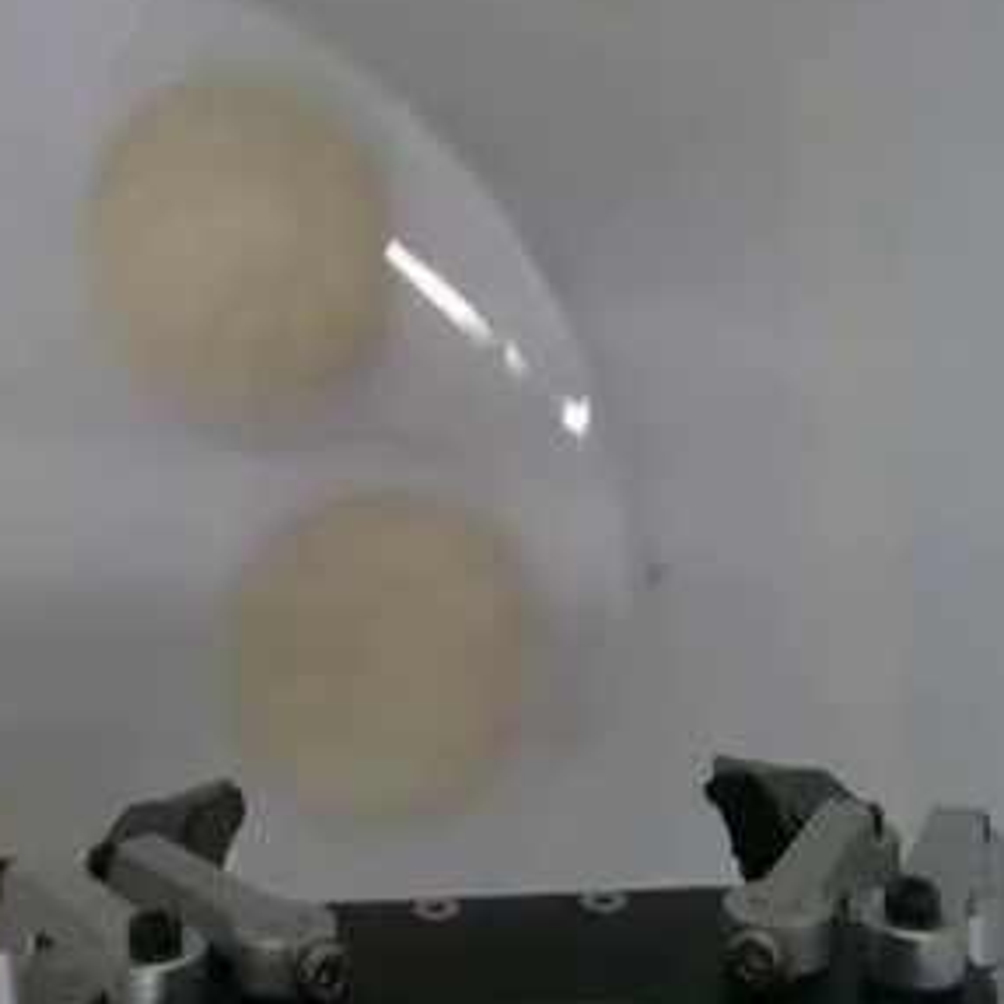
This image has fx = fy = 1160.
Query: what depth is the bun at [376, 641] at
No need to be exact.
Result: 32cm
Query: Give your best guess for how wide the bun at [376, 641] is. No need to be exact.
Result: 9cm
